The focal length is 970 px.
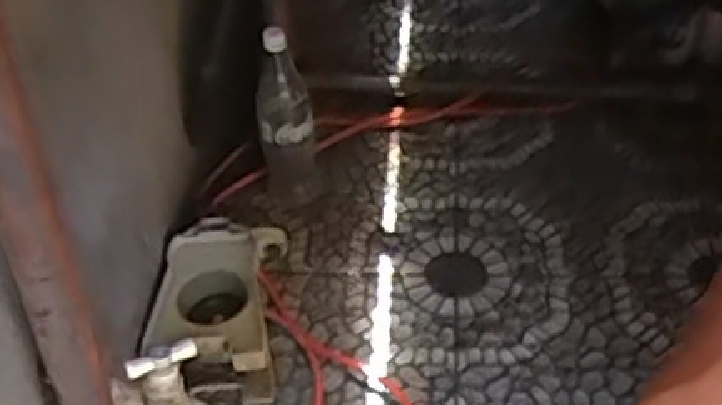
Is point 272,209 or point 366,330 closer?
point 366,330

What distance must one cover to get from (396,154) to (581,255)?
37.6 centimetres

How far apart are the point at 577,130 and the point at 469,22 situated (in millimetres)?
400

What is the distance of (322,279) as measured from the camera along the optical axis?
1495 millimetres

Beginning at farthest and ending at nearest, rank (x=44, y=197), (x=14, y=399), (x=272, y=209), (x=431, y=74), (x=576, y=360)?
1. (x=431, y=74)
2. (x=272, y=209)
3. (x=576, y=360)
4. (x=14, y=399)
5. (x=44, y=197)

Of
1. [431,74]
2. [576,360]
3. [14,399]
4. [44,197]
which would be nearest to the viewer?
[44,197]

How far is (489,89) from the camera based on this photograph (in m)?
1.79

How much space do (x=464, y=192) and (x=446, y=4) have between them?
0.55 m

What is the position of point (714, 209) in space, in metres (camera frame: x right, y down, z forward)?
(0.565, 0.011, 1.517)

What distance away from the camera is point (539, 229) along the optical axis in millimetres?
1535

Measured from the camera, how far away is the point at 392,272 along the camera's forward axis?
1.49 metres

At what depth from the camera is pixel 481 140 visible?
1682 mm

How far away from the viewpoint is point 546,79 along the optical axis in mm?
1811

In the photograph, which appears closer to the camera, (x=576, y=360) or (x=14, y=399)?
(x=14, y=399)

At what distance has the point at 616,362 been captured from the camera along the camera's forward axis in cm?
133.5

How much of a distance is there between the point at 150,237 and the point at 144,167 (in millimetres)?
103

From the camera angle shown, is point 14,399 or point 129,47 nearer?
point 14,399

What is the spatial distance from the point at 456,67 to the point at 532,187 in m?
0.36

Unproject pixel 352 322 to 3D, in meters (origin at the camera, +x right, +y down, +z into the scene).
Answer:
(-0.012, 0.177, 1.436)

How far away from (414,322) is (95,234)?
1.523 feet

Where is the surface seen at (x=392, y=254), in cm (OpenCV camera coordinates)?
(5.0, 8.1, 151.6)

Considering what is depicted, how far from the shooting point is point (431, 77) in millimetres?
1829

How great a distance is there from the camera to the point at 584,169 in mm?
1625
